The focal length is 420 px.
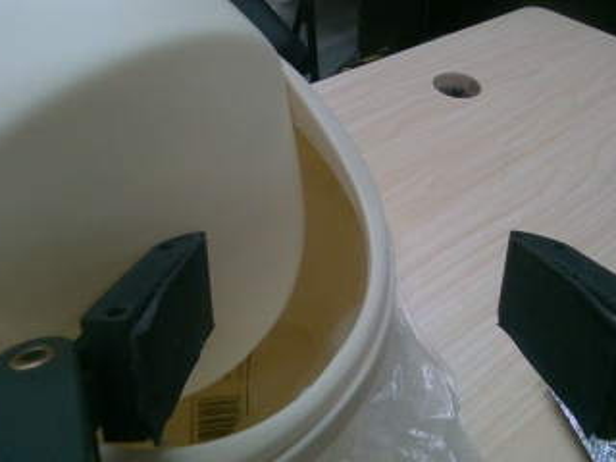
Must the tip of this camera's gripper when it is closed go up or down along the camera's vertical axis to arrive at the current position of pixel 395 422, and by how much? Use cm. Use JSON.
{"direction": "down", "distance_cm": 9.3}

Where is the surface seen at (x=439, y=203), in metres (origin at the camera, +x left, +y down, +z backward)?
(-0.102, -0.022, -0.320)

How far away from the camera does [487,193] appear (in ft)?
1.07

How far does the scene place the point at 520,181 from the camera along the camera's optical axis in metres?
0.34

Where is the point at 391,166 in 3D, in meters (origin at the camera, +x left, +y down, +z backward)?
(-0.070, -0.054, -0.346)

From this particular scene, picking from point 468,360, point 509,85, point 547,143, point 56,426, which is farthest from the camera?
point 509,85

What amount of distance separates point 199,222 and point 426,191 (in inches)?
10.22

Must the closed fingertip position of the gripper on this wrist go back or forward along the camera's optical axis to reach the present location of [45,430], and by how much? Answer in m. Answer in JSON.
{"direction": "back", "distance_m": 0.063}

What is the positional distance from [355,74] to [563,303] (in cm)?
40.6

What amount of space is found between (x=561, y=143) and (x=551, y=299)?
0.35m

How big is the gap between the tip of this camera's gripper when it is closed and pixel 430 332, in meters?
0.16

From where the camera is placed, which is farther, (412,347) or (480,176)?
(480,176)

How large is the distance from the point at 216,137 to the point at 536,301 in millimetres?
82

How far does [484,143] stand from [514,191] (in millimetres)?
61

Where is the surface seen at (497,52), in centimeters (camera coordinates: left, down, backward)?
(-21.8, -20.5, -47.3)

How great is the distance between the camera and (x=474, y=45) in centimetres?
48.4

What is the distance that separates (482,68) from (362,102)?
153 millimetres

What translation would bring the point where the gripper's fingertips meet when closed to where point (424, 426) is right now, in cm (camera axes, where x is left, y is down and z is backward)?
(-4.9, 9.5, -10.4)

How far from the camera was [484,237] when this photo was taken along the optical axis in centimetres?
29.8

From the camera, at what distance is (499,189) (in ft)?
1.08

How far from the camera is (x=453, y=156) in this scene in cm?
35.4

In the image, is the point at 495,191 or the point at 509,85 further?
the point at 509,85

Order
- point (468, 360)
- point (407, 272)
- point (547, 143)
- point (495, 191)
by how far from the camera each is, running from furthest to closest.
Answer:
point (547, 143) > point (495, 191) > point (407, 272) > point (468, 360)

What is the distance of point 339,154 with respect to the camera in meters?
0.12

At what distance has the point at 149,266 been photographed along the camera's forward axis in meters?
0.08

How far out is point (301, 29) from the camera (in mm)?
1052

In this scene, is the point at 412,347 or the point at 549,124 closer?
the point at 412,347
